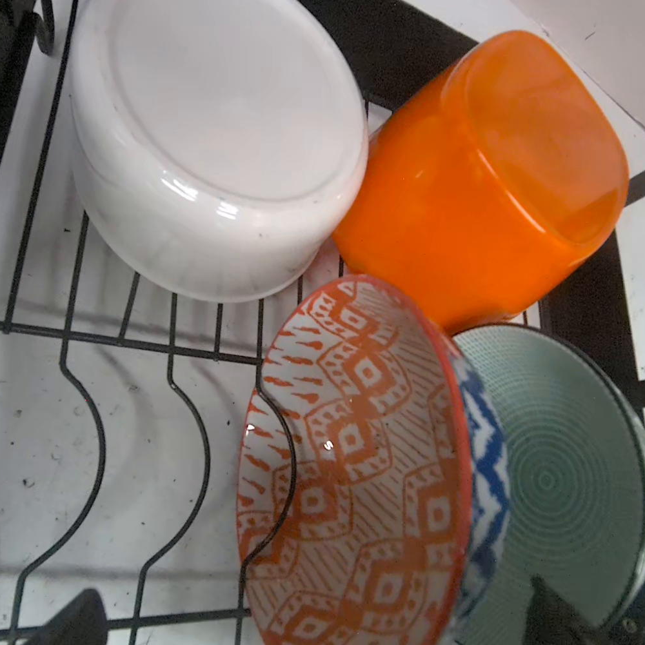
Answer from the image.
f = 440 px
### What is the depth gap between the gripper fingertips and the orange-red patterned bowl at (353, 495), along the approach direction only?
5.8 cm

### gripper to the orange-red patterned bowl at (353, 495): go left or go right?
Right

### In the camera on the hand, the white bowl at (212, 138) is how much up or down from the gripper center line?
8.5 cm up

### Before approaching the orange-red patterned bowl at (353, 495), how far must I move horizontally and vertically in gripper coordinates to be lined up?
1.4 cm right, 2.2 cm down

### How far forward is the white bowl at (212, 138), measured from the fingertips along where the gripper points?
9.2 cm

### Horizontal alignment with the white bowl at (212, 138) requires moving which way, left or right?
Left

